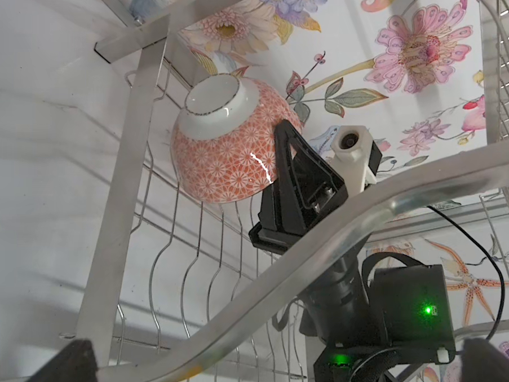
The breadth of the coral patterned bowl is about 3in.
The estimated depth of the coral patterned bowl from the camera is 11in.
